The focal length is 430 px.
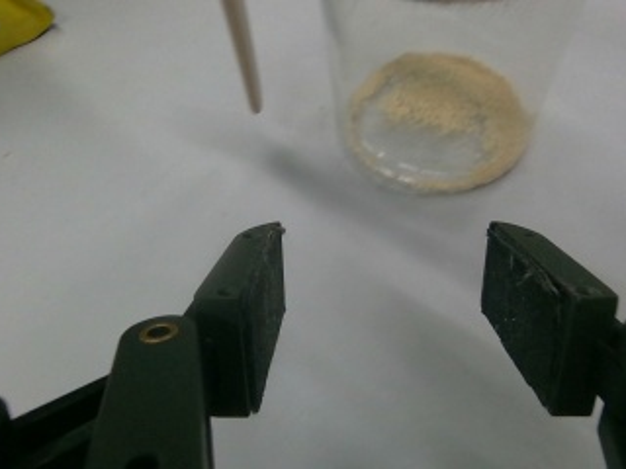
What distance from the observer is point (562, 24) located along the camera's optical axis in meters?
0.20

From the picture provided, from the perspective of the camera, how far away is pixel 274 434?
0.406 ft

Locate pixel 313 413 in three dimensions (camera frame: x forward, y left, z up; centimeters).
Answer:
(12.5, -0.1, -5.2)

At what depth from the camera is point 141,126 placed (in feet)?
0.67

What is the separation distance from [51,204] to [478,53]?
20.0 centimetres

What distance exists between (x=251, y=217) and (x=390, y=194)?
2.11 inches

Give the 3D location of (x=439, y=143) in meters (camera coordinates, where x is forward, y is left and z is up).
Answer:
(0.169, -0.051, 0.037)

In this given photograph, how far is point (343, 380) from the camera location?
0.13 meters

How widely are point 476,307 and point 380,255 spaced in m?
0.04

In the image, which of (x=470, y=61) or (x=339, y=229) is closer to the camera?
(x=339, y=229)

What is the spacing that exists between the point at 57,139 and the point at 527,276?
0.691 feet

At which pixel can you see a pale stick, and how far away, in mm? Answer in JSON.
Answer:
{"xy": [241, 51], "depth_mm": 217}

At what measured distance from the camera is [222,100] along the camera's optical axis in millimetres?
203

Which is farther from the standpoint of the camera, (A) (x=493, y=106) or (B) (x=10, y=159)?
(B) (x=10, y=159)

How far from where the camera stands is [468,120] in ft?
0.57

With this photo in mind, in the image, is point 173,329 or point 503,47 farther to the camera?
point 503,47

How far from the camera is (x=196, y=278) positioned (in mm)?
155

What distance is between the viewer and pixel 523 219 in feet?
0.48
